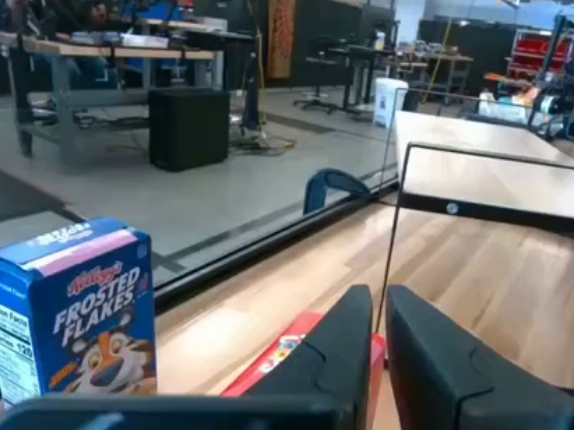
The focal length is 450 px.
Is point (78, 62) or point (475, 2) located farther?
point (475, 2)

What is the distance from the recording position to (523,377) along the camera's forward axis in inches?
2.32

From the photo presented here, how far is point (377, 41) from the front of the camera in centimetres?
518.3

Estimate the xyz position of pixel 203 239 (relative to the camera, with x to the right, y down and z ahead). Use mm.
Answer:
(-462, 140, 2636)

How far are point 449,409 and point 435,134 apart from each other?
1.573 ft

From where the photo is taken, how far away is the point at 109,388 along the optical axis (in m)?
0.272

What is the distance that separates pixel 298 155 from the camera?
444.5cm

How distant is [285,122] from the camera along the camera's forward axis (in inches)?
209.67

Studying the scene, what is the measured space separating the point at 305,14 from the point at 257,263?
5324 mm

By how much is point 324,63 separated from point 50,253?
18.630 ft

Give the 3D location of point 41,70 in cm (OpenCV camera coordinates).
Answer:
(-192.1, -113.9, 385.3)

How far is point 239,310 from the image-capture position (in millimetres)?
414

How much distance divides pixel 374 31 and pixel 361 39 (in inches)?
8.77

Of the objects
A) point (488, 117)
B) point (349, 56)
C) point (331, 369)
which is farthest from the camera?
point (349, 56)

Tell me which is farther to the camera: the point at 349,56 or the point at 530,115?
the point at 349,56

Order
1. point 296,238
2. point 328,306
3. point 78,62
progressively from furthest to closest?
1. point 78,62
2. point 296,238
3. point 328,306

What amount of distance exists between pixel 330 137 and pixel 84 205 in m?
2.893

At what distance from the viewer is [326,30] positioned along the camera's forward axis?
535.9 centimetres

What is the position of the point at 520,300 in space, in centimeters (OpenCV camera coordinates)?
(25.2, 9.3, 45.9)

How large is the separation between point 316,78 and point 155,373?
5.607 metres

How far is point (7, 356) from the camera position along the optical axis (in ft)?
0.782

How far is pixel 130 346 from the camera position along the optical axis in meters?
0.278
